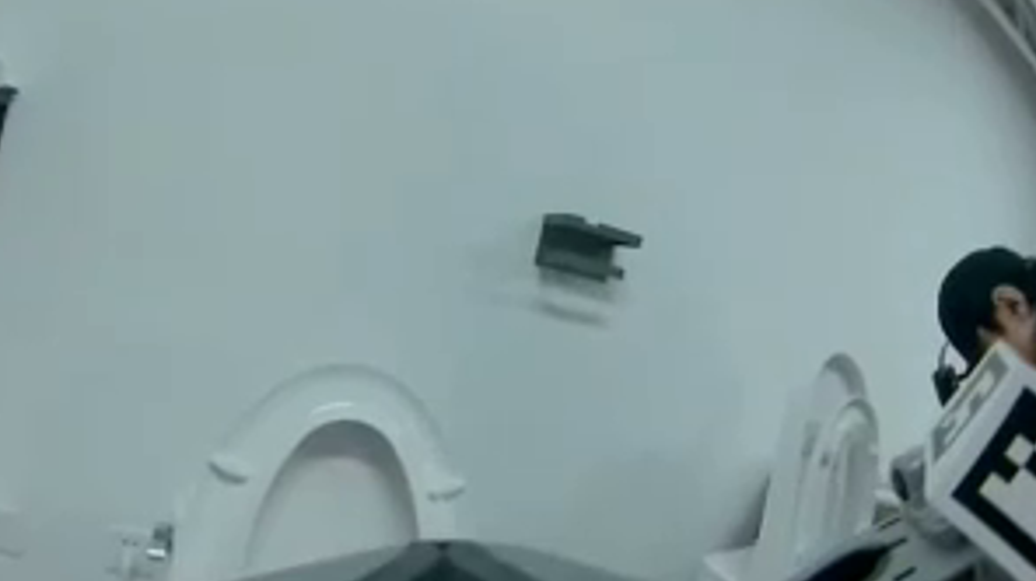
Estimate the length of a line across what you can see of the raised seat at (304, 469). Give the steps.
Real span ≈ 30.3 cm
Endpoints: (183, 497), (439, 439)
Span in the image = √((439 - 183)² + (497 - 439)²) = 262 px
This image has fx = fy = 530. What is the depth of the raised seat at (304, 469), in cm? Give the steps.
Depth = focal length · real span / span in the image = 530 · 30.3 / 262 = 61.3 cm
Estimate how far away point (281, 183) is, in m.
0.85
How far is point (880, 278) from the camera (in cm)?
139.5
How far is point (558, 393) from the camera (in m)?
1.05
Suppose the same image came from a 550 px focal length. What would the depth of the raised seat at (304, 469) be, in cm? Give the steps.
Depth = focal length · real span / span in the image = 550 · 30.3 / 262 = 63.6 cm
